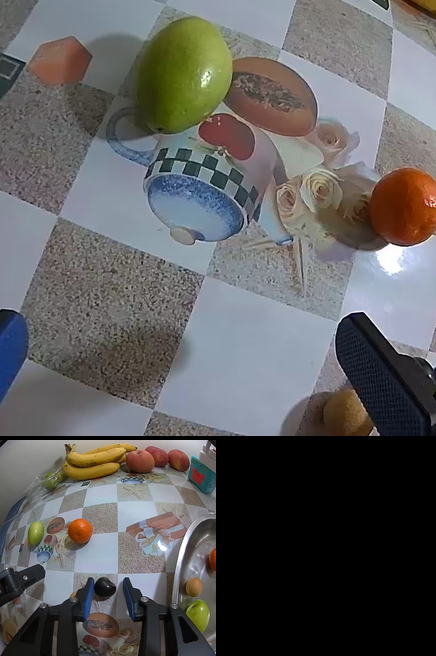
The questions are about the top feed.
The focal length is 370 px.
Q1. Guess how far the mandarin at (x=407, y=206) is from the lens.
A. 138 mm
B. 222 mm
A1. A

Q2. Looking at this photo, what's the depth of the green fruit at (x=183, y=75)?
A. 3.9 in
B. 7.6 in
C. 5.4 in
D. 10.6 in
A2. C

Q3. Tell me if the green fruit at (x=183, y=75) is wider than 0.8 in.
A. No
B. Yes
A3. B

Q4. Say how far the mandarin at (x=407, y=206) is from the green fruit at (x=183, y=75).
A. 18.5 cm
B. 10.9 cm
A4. B

